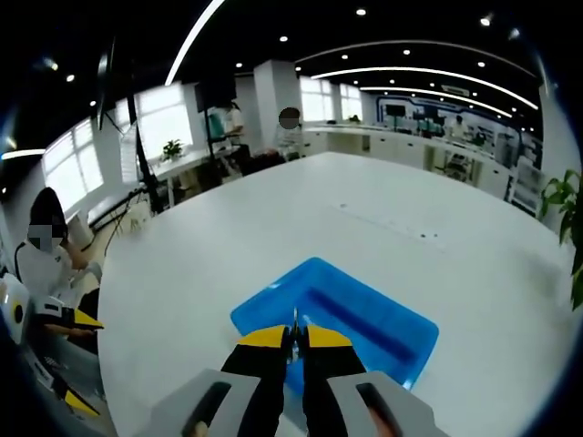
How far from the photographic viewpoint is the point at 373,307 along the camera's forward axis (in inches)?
7.01

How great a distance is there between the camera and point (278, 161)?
2.097 m

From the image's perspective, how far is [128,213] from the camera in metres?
0.415

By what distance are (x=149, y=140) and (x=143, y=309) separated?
4208mm

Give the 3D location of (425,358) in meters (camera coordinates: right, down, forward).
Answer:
(0.107, 0.100, 0.104)

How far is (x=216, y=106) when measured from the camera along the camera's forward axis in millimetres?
1384

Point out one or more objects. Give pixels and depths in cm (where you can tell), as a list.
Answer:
- tweezers (294, 320)
- blue container (365, 328): 18.7 cm

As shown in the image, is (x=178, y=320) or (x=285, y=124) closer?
(x=178, y=320)

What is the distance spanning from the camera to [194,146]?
138.86 inches

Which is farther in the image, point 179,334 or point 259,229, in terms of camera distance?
point 259,229

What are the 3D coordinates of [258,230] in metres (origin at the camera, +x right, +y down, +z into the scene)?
(-0.071, -0.007, 0.390)

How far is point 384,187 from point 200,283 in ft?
1.770

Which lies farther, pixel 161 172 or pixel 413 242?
pixel 161 172

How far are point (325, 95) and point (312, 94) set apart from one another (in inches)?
19.15

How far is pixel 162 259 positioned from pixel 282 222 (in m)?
0.274

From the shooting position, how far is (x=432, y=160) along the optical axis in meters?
2.150

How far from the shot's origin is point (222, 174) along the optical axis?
211.6cm

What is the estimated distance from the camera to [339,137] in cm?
296.7
